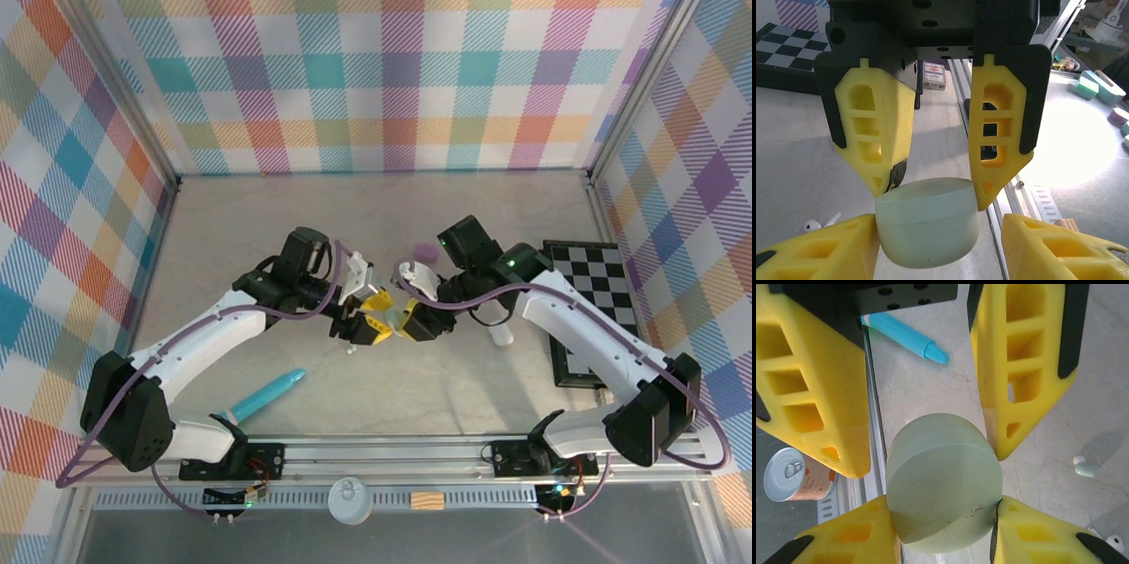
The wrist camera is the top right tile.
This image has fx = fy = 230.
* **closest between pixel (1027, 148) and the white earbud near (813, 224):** pixel (1027, 148)
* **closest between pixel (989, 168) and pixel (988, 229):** pixel (989, 168)
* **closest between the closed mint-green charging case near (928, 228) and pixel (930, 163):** closed mint-green charging case near (928, 228)
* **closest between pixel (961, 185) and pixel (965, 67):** pixel (961, 185)
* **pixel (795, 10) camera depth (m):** 0.56
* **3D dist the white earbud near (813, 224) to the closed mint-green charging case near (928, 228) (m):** 0.27
